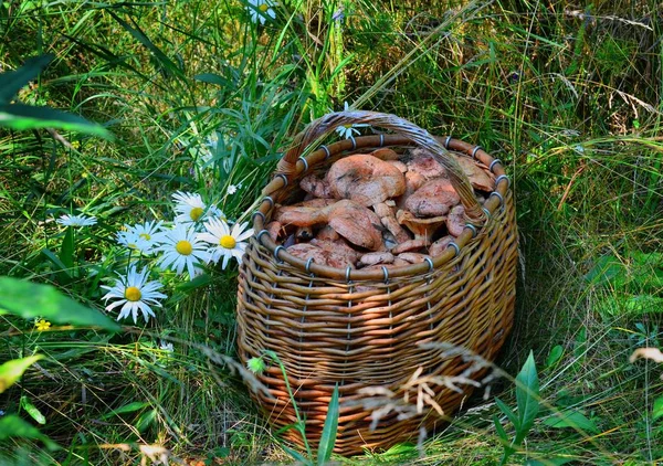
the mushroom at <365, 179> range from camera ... 1.36 m
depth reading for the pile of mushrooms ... 1.34 m
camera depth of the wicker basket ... 1.20 m
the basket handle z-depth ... 1.23 m
